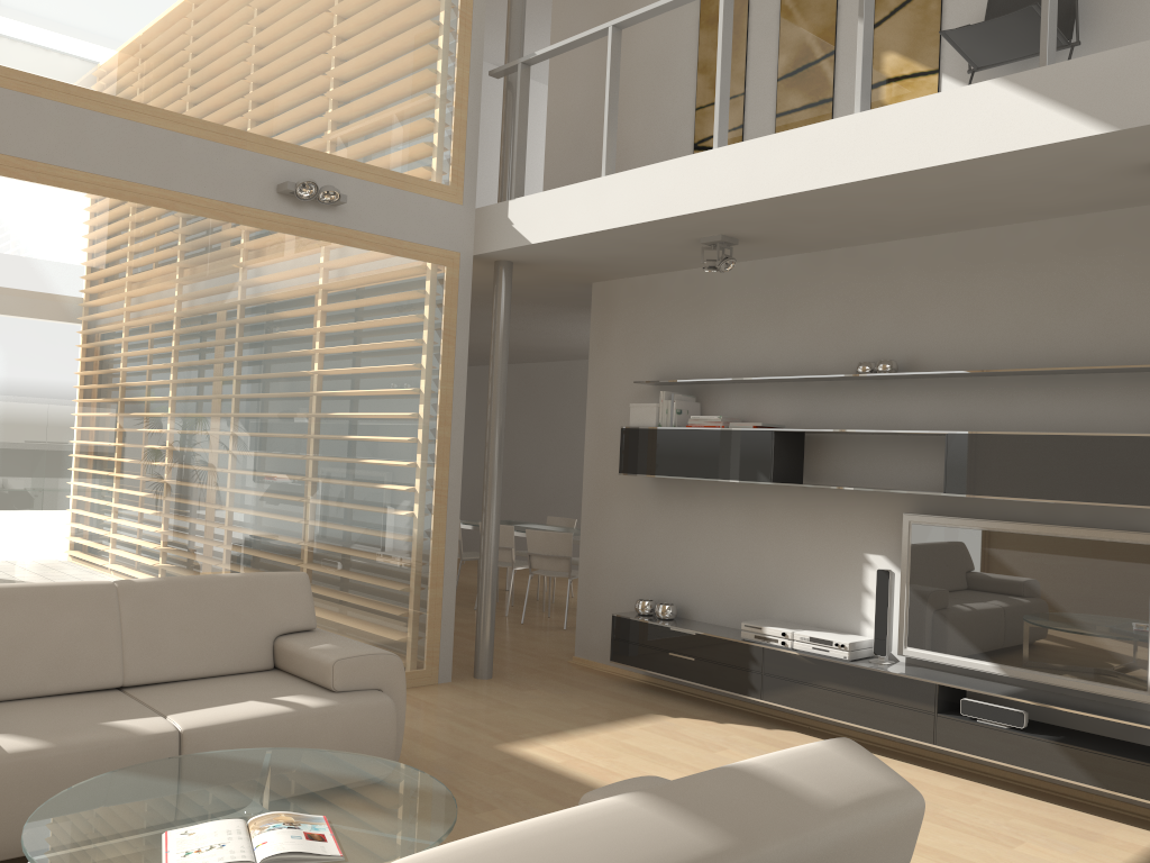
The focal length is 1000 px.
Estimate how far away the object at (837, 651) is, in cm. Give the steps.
Edges: (792, 648), (873, 648)
Actual size ~ 43.3 cm
Size in pixels = 873 - 792 = 81 px
Depth = focal length * actual size / size in pixels = 1000 * 43.3 / 81 = 534.6 cm
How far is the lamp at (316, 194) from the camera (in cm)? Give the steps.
Edges: (277, 186), (346, 198)
Actual size ~ 39.1 cm
Size in pixels = sqrt((346 - 277)**2 + (198 - 186)**2) = 70 px
Depth = focal length * actual size / size in pixels = 1000 * 39.1 / 70 = 558.6 cm
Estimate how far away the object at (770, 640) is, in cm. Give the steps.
Edges: (741, 636), (793, 644)
Actual size ~ 29.7 cm
Size in pixels = sqrt((793 - 741)**2 + (644 - 636)**2) = 53 px
Depth = focal length * actual size / size in pixels = 1000 * 29.7 / 53 = 560.4 cm
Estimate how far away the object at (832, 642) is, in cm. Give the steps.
Edges: (793, 639), (873, 649)
Actual size ~ 43.3 cm
Size in pixels = sqrt((873 - 793)**2 + (649 - 639)**2) = 81 px
Depth = focal length * actual size / size in pixels = 1000 * 43.3 / 81 = 534.6 cm
